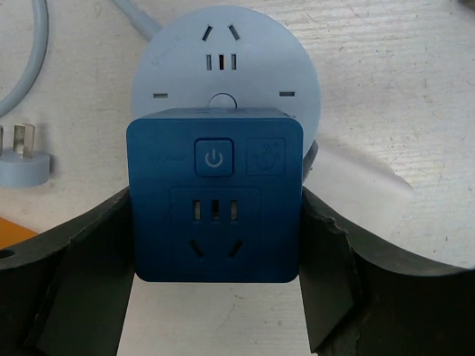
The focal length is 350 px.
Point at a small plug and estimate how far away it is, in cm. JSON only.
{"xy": [16, 167], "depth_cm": 20.5}
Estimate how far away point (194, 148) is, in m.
0.11
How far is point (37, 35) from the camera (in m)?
0.21
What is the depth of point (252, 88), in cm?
17.4
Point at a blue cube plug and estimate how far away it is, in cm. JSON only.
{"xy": [214, 174], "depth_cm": 11.4}
